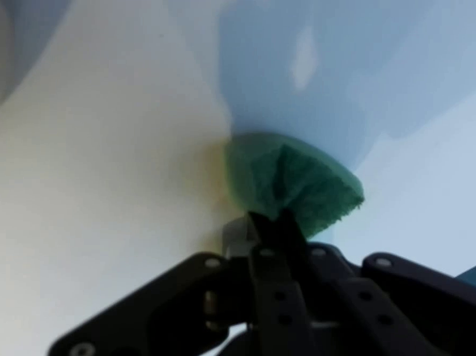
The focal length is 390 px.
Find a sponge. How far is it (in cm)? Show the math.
Pixel: (317, 186)
Edges: (225, 154), (352, 210)
Apparent span = √((352 − 225)² + (210 − 154)²) = 139 px
Physical span ≈ 5.8 cm
Distance = focal length × physical span ÷ apparent span = 390 × 5.8 ÷ 139 = 16.3 cm
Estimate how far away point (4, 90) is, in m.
0.142
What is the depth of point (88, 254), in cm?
17.6
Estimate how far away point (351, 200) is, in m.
0.163
